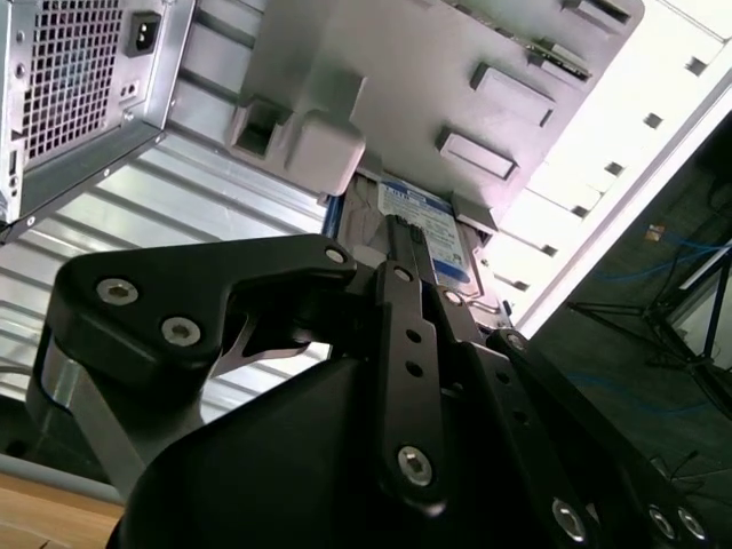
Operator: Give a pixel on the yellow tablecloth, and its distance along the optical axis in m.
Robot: No yellow tablecloth in view
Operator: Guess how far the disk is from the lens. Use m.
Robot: About 0.264m
